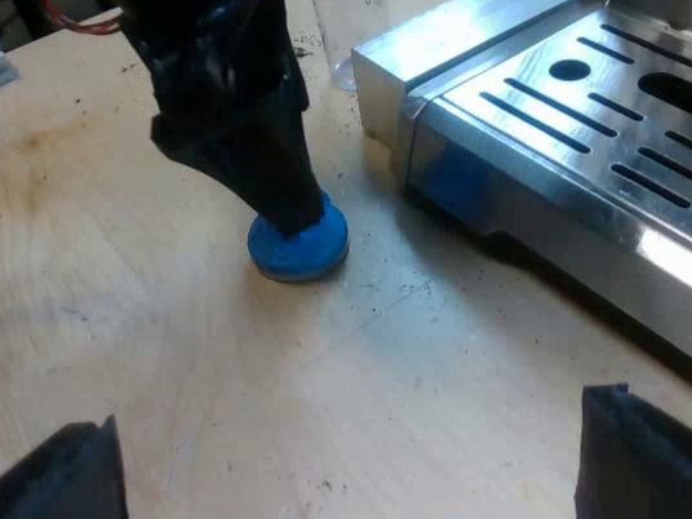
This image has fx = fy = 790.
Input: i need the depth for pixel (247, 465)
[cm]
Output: It's 31.2 cm away.
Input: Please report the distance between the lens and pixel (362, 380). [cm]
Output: Looks like 33.5 cm.
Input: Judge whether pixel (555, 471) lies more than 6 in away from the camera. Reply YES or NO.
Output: YES
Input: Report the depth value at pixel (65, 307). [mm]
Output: The depth is 394 mm.
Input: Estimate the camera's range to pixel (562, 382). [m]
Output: The camera is 0.320 m from pixel (562, 382).
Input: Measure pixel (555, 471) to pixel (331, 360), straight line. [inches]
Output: I get 4.1 in.
